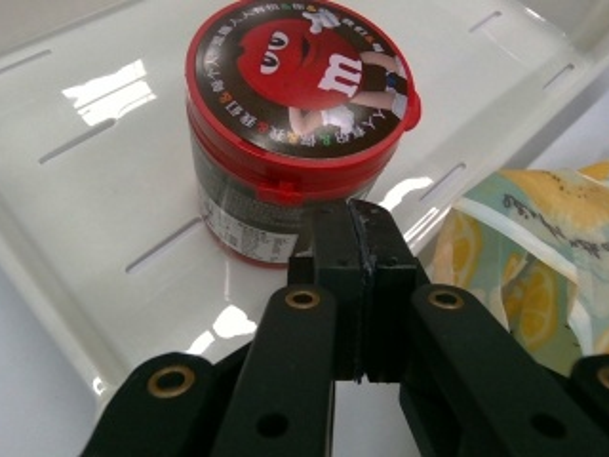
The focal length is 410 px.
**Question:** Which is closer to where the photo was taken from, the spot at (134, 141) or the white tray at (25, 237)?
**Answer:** The closer one is the white tray at (25, 237).

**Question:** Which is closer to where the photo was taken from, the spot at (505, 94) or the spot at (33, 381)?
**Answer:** The closer one is the spot at (33, 381).

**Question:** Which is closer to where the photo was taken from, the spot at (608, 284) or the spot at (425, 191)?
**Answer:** The closer one is the spot at (608, 284).

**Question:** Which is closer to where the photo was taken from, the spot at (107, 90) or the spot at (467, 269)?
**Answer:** The closer one is the spot at (467, 269).

